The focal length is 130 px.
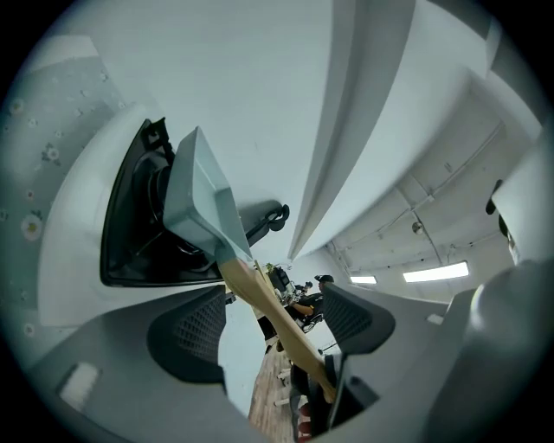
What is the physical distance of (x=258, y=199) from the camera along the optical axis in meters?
0.765

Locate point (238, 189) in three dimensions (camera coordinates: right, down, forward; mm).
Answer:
(-179, -162, 621)

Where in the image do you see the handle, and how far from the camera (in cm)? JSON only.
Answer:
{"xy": [275, 312], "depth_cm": 10.2}

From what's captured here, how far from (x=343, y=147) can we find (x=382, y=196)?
1910 millimetres

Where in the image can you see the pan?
(202, 203)

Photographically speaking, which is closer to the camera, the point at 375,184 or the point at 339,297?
the point at 339,297

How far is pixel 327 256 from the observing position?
180.67 inches

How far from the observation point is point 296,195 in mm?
919

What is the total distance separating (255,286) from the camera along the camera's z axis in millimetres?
111

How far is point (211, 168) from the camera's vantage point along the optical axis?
229 mm

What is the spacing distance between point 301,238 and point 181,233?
2084mm

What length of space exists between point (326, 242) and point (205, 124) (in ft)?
14.816

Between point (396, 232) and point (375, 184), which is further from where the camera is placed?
point (396, 232)

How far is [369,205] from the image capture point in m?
1.903

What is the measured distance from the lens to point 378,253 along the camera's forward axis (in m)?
2.598

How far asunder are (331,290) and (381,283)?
4234 millimetres

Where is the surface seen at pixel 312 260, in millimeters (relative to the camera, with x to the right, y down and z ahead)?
(1378, 1385, 4536)

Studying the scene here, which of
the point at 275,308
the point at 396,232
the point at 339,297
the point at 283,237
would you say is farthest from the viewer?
the point at 396,232

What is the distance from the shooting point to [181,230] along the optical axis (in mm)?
104
